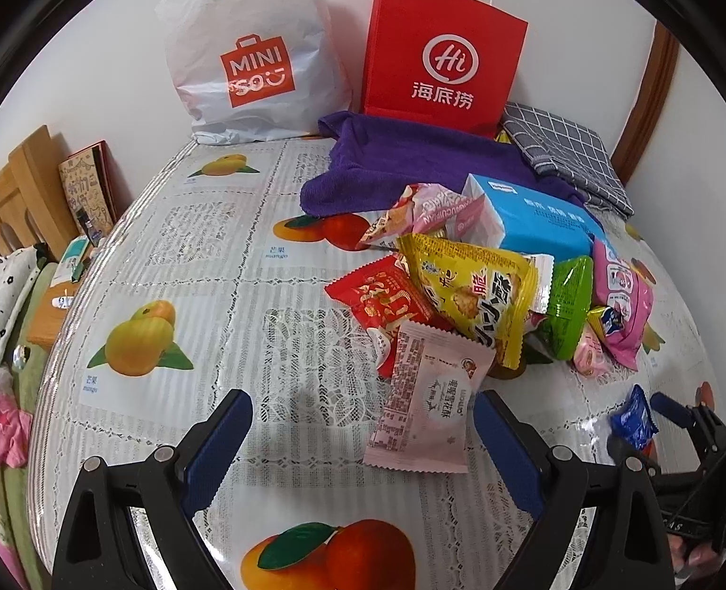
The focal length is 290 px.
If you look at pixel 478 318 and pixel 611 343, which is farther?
pixel 611 343

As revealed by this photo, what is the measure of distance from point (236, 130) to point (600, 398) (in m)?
0.532

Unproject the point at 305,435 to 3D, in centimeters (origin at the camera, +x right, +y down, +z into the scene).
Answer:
(-3.0, 7.2, 13.5)

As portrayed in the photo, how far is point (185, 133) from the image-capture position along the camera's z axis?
1.457 feet

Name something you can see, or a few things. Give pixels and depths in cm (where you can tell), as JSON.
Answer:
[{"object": "red packet", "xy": [382, 301], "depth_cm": 17.0}, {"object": "blue box", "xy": [534, 215], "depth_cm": 19.7}, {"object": "green packet", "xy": [570, 305], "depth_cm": 15.8}, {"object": "white plastic bag", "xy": [254, 64]}, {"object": "worktop", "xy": [178, 247], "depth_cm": 21.2}, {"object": "red paper bag", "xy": [440, 60]}]

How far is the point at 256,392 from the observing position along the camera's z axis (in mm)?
146

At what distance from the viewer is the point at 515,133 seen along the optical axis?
1.281 ft

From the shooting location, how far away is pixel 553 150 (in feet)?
1.284

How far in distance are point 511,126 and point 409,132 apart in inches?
7.66

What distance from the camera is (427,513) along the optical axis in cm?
11.4

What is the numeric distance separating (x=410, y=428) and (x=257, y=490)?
8.4 centimetres

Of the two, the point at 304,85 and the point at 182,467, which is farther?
the point at 304,85

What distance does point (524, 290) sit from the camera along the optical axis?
15.4 cm

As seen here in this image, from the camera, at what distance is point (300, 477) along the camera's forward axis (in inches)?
4.75

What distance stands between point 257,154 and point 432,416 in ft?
1.188

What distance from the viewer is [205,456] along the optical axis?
65mm

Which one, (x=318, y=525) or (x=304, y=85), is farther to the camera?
(x=304, y=85)

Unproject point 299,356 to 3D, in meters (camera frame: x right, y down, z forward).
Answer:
(-0.037, 0.036, 0.165)
